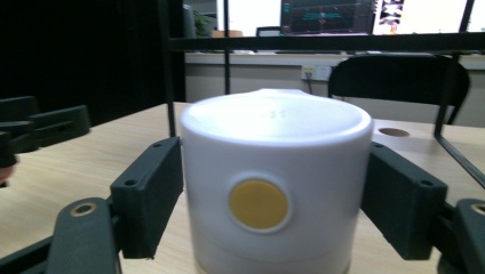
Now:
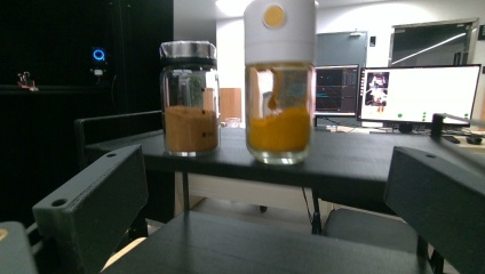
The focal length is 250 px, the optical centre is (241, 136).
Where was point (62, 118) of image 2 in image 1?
[70, 25]
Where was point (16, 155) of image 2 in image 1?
[31, 57]
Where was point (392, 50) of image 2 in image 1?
out of view
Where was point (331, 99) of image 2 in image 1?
[343, 19]
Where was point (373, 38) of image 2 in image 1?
out of view
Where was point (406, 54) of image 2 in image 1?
out of view
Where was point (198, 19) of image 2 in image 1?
out of view
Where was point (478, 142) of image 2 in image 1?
out of view
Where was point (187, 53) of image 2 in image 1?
out of view
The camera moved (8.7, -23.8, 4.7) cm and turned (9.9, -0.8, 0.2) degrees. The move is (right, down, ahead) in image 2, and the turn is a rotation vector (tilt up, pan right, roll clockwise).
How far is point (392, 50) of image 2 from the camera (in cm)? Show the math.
In image 1: out of view, so can't triangulate
Estimated depth ≈ 290.6 cm
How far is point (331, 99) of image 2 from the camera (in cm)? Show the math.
In image 1: (343, 19)
Lens distortion: small
With the camera's turn undone = (343, 19) rotated by (-9.9, 0.8, -0.2) degrees = (340, 67)
Shift in y = 67 − 99 = -32 px
Pixels from centre = 67 − 136 = -69 px
Depth = (focal length × move down − pixels from centre × move ahead) / shift = (250 × (-23.8) − (-69) × 4.7) / (-32) = (-5950 − (-324.3)) / (-32) = -5625.7 / (-32) = 175.8 cm
